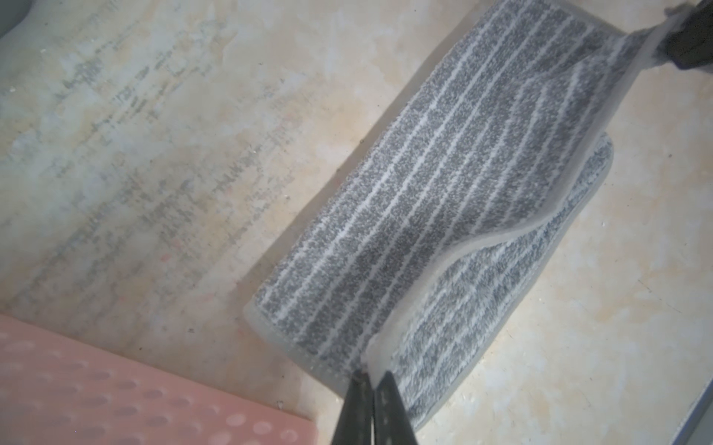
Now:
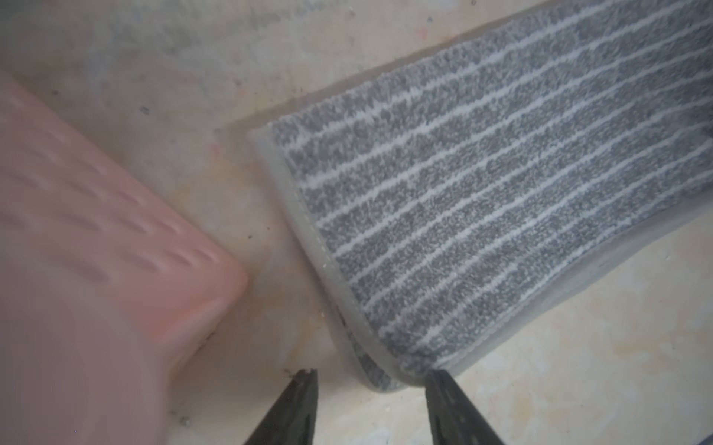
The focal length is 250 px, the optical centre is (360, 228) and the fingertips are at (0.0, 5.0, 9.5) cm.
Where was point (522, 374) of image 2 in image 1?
[525, 377]
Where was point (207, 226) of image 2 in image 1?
[252, 387]
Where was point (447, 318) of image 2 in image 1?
[439, 368]
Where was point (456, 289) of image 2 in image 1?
[439, 344]
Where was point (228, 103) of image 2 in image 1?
[236, 298]
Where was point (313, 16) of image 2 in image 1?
[265, 214]
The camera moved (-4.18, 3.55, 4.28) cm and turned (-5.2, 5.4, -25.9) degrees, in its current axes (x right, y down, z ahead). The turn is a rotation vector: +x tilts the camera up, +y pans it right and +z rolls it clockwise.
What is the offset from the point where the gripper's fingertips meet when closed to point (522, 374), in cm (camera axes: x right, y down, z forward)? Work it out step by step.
Same point in image 1: (525, 377)
Lens distortion: small
Corrected for the turn = (525, 377) rotated by (5.2, -5.4, 25.9) degrees = (418, 389)
Disparity in x = 418 - 522 = -104 px
Pixels from centre = 418 - 360 = 58 px
Depth = (focal length * move right - pixels from centre * move ahead) / disparity = (250 * (-4.18) - 58 * 4.28) / (-104) = (-1045 - 248.24) / (-104) = -1293.24 / (-104) = 12.4 cm
Right of the camera ~ 8.1 cm
Down from the camera ~ 6.8 cm
From the fingertips = (right, down, depth) - fingertips = (8.1, 6.8, 12.4) - (0.0, 5.0, 9.5) = (8.1, 1.8, 2.9) cm
Would the fingertips close on that exact spot? no
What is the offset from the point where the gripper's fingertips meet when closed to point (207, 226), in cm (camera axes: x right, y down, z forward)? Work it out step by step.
Same point in image 1: (252, 387)
Lens distortion: small, but non-square pixels can throw off triangulation
Estimated depth ~ 10.4 cm
Right of the camera = (x - centre x) * depth / focal length = (207 - 360) * 10.4 / 250 = -6.4 cm
Down from the camera = (y - centre y) * depth / focal length = (226 - 228) * 10.4 / 250 = -0.1 cm
From the fingertips = (right, down, depth) - fingertips = (-6.4, -0.1, 10.4) - (0.0, 5.0, 9.5) = (-6.4, -5.1, 0.9) cm
Would the fingertips close on that exact spot? no
